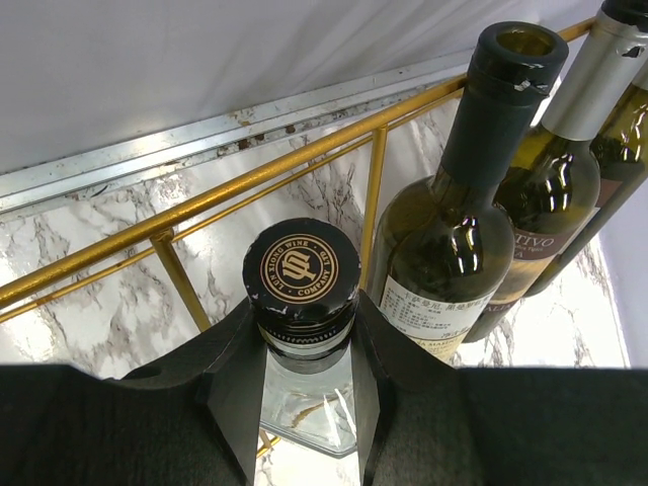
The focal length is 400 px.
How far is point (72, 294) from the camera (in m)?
0.280
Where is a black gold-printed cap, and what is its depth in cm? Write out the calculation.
Pixel: (302, 263)
Edges: (301, 218), (301, 343)
Span in pixels = 343 − 218 = 125 px
True span ≈ 3.4 cm
Distance = focal length × true span / span in pixels = 400 × 3.4 / 125 = 10.9 cm
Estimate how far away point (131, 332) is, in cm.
29.5
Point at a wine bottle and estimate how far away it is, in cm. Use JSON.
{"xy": [620, 147], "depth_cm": 26.2}
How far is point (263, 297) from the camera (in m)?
0.100
